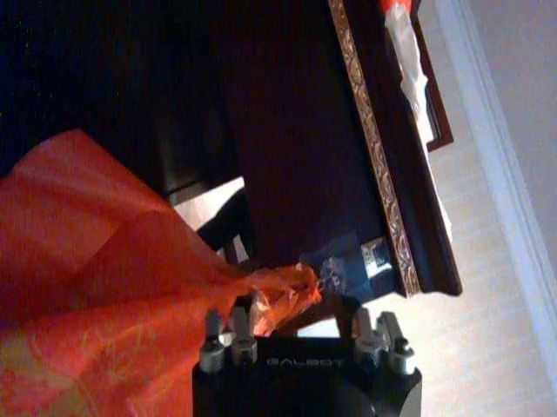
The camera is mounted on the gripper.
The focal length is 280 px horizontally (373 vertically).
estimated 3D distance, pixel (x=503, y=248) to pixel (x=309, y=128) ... 101 inches
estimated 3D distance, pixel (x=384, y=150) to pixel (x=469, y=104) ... 102 inches
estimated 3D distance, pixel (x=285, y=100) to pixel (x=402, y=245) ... 9 inches
